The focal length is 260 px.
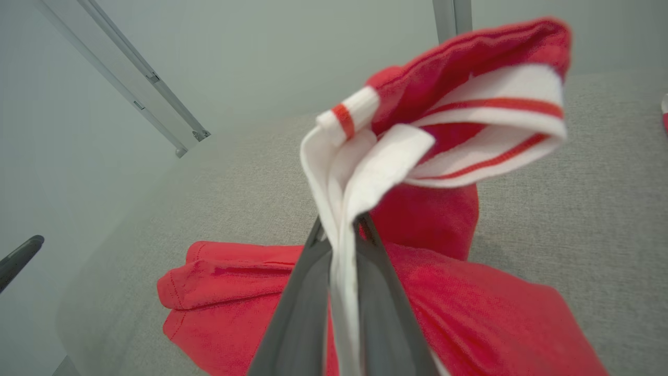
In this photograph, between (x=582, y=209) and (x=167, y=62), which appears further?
(x=167, y=62)

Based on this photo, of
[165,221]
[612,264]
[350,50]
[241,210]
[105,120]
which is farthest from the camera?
[105,120]

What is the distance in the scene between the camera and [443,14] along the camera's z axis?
0.50 metres

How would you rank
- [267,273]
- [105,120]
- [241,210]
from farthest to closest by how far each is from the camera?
[105,120] → [241,210] → [267,273]

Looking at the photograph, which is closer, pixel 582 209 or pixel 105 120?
pixel 582 209

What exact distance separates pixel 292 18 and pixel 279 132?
1.133ft

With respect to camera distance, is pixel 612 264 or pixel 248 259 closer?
pixel 612 264

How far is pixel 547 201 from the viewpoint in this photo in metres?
0.18

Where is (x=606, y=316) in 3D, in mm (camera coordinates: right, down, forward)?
(144, 69, 126)

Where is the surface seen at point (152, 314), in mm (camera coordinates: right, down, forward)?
(-214, 153, 295)

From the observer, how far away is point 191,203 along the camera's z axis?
0.42m

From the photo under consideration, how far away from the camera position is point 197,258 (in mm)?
254

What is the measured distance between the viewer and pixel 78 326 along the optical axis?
0.36 meters

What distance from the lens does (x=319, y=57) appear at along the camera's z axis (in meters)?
0.66

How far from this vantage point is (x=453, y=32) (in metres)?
0.52

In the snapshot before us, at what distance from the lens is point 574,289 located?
13.9cm

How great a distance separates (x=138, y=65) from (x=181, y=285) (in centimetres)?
91.7

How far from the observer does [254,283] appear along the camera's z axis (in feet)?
0.71

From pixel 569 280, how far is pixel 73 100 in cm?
104.8

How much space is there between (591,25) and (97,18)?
1219mm

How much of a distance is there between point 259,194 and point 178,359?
194mm

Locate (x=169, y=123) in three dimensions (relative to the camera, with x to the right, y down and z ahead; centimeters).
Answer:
(-60.6, -23.1, 93.3)

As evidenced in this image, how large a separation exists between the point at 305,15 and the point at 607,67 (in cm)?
63.1
